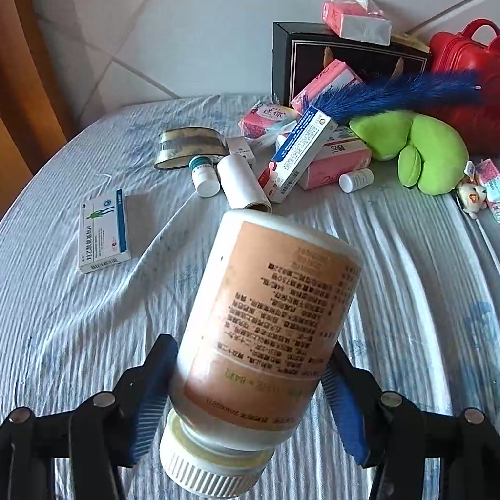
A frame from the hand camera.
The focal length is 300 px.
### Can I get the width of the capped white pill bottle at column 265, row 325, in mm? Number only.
46

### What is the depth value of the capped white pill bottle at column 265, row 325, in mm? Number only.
81

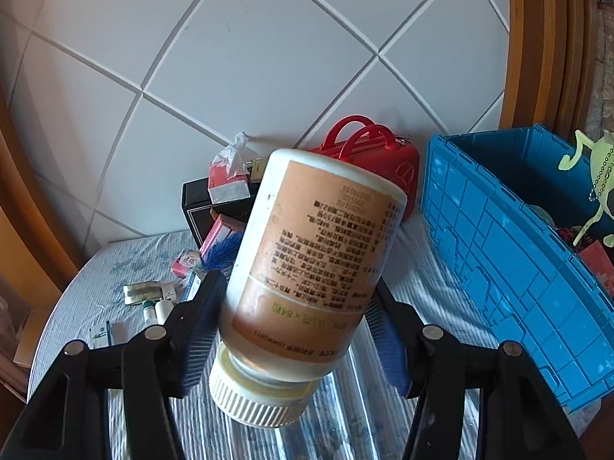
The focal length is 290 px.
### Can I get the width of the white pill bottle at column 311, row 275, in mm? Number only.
46

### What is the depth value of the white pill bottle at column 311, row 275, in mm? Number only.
80

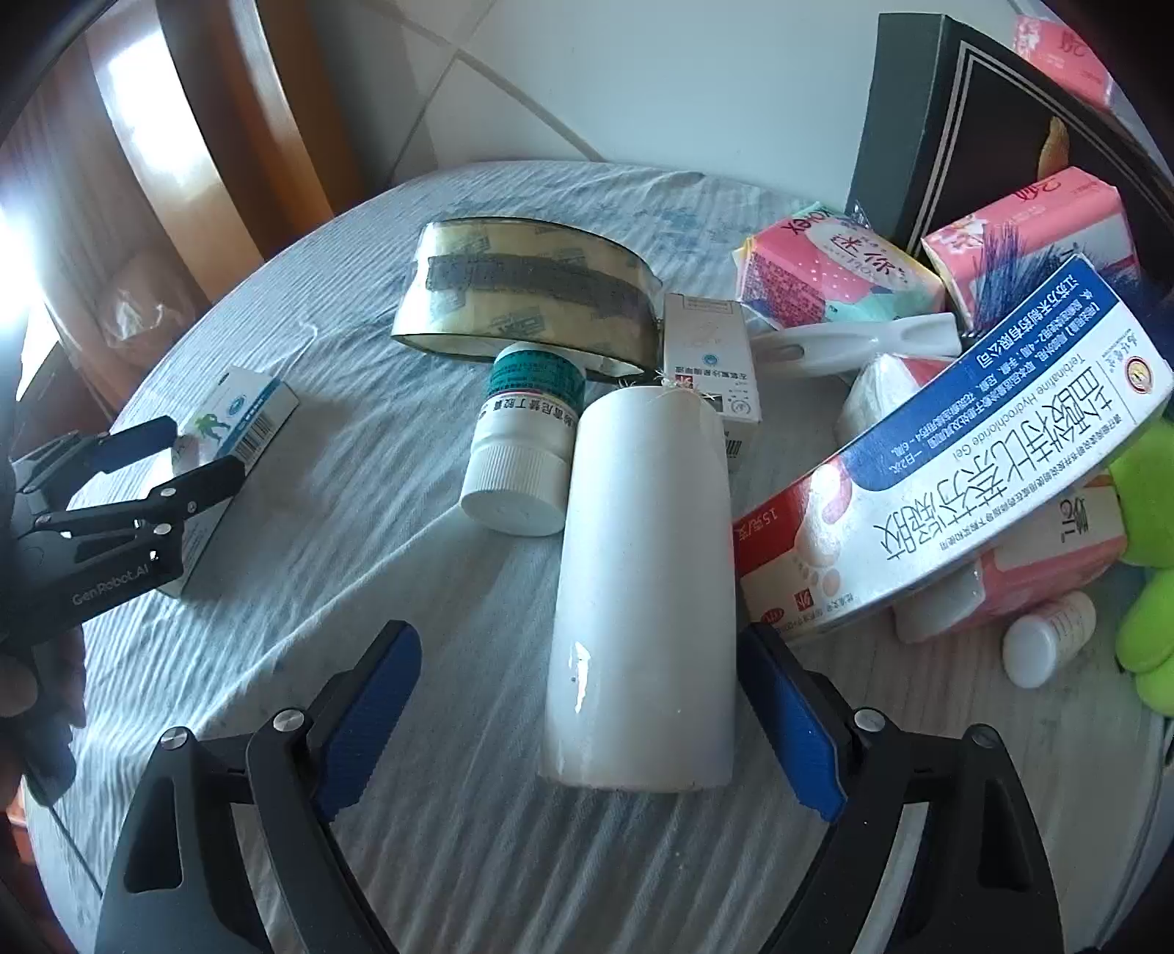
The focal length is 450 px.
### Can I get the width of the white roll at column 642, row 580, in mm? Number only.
42

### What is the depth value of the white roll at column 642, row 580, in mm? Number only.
97

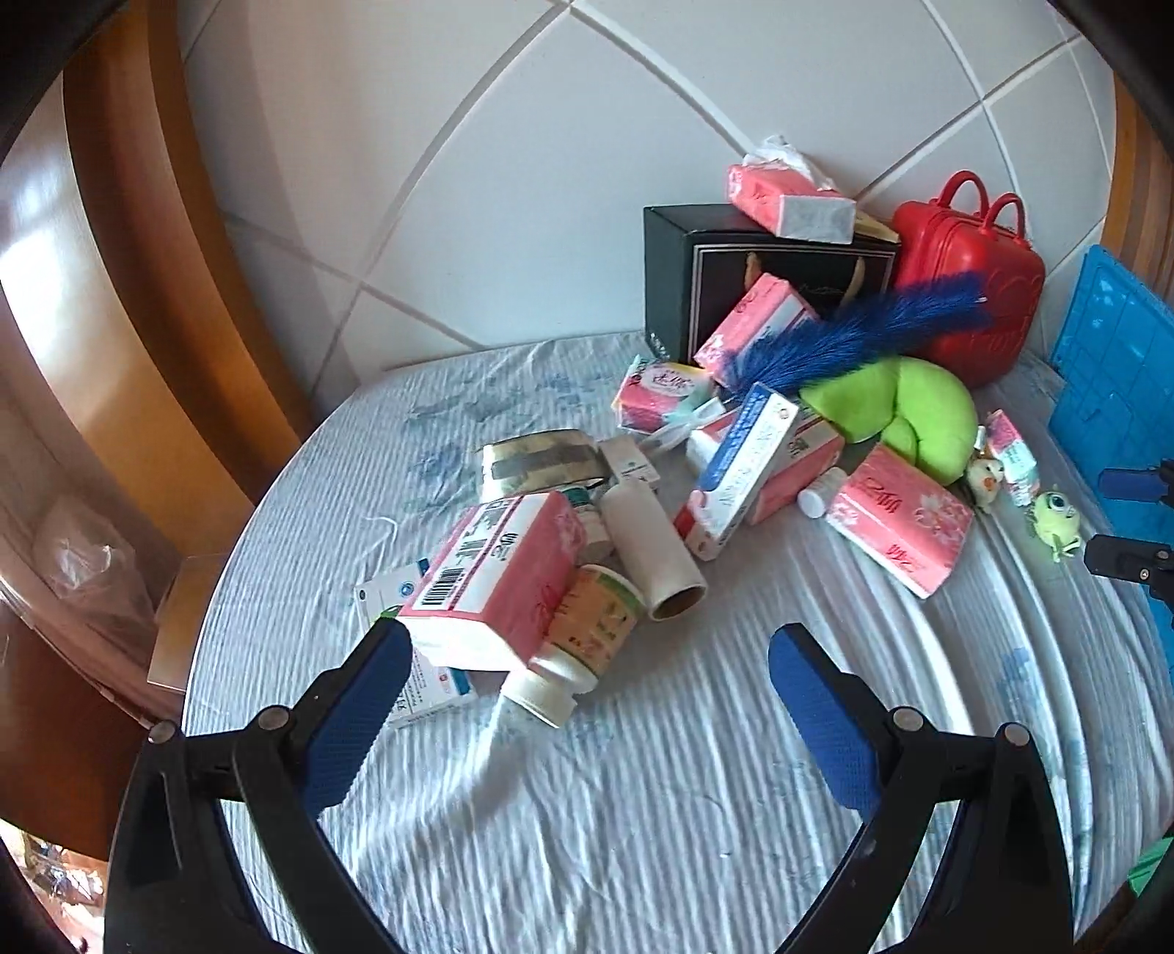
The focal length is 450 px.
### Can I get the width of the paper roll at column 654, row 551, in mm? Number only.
46

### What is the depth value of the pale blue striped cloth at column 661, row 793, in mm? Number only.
236

